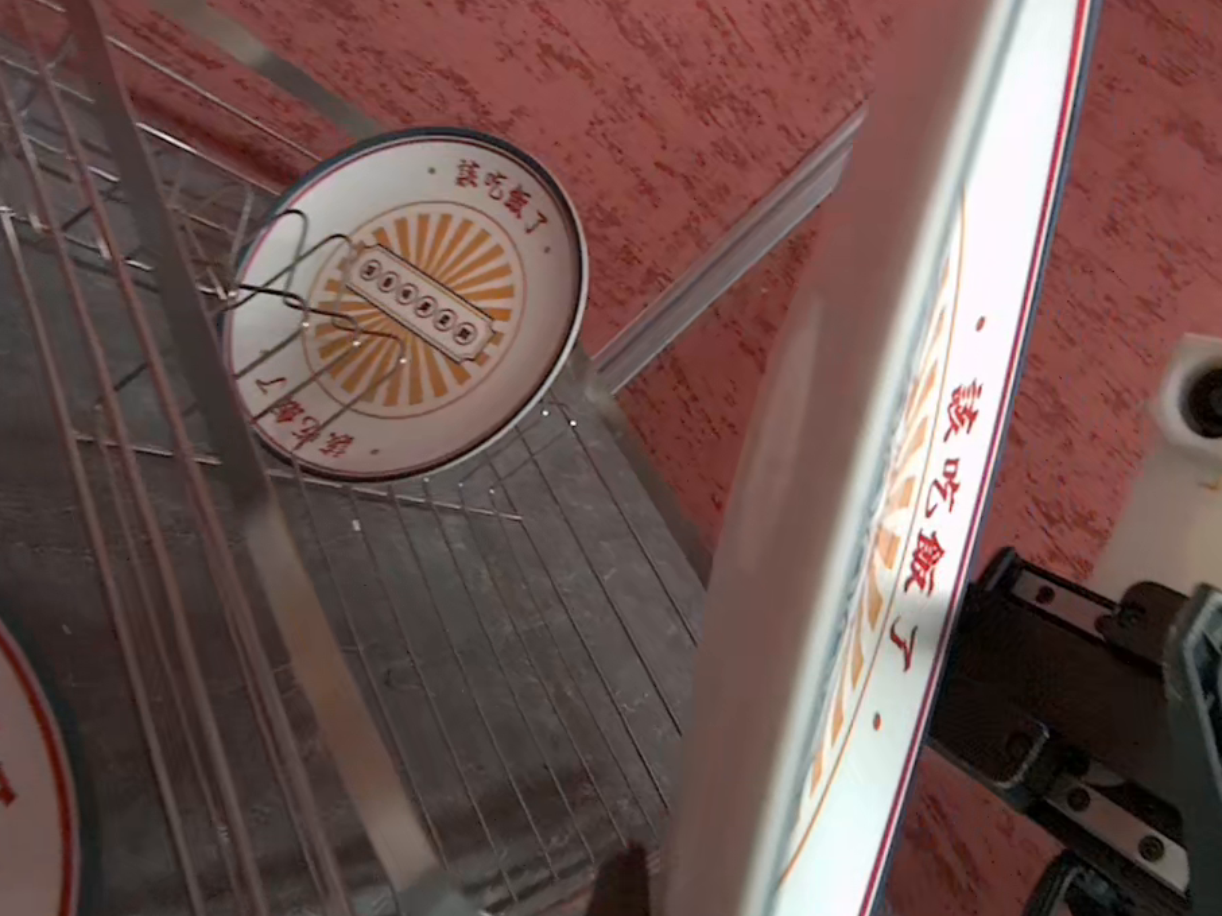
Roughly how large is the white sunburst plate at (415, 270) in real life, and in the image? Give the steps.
True size ~ 17.4 cm
Edges: (300, 465), (512, 147)
Size in pixels = sqrt((512 - 300)**2 + (465 - 147)**2) = 382 px
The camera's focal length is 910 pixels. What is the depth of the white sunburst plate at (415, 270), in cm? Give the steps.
Distance from the camera = focal length * true size / size in pixels = 910 * 17.4 / 382 = 41.5 cm
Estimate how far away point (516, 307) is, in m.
0.428
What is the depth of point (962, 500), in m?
0.208
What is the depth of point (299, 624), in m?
0.226
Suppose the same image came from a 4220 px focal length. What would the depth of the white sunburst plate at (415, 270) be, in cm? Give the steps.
Distance from the camera = focal length * true size / size in pixels = 4220 * 17.4 / 382 = 192.2 cm
